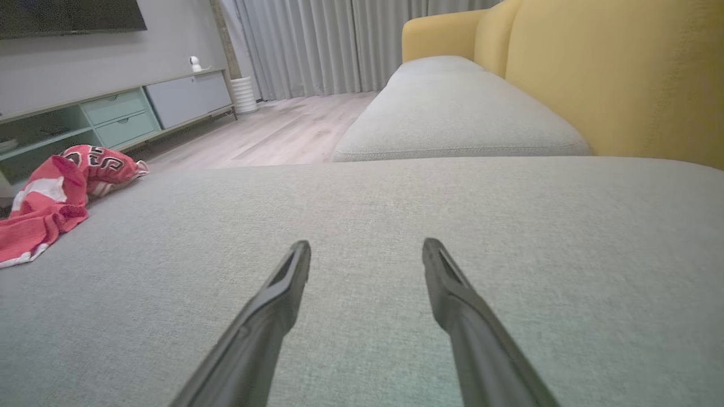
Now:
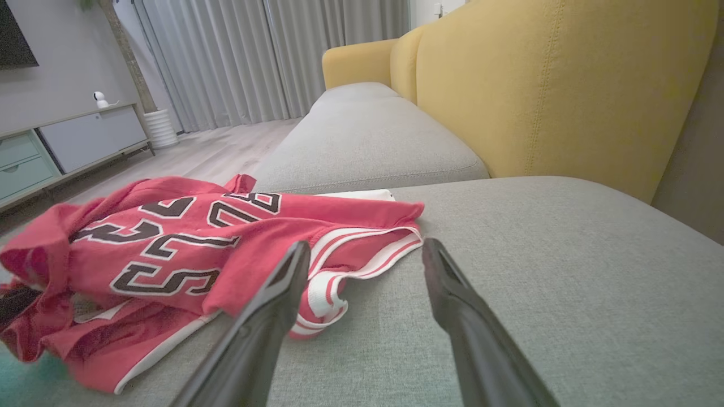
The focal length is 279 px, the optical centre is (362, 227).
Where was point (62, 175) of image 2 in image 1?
[161, 130]
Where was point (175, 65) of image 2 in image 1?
[260, 34]
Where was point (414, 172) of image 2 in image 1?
[510, 144]
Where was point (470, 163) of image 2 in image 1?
[573, 141]
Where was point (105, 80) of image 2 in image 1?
[199, 46]
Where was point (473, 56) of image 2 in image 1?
[590, 25]
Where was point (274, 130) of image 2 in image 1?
[345, 102]
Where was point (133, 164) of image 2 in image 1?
[219, 126]
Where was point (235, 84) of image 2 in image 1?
[313, 55]
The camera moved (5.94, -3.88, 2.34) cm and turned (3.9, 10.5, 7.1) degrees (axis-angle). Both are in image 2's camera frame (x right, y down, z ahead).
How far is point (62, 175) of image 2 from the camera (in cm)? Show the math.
In image 1: (161, 130)
Lens distortion: too large to triangulate
Depth by eye ≈ 178.9 cm
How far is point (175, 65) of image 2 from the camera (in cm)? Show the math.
In image 1: (260, 34)
Lens distortion: small
Without the rotation = (260, 34) rotated by (-3.9, -10.5, -7.1) degrees = (179, 62)
Disparity in x = 179 − 175 = 4 px, too small to triangulate
Depth by eye ≈ 323.0 cm
